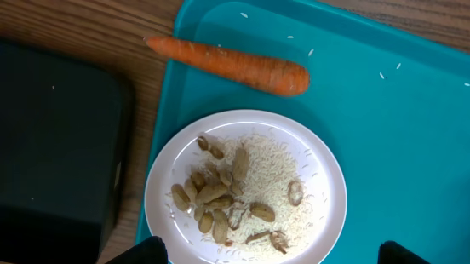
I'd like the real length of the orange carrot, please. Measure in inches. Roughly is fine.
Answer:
5 inches.
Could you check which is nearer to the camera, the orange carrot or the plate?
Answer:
The orange carrot.
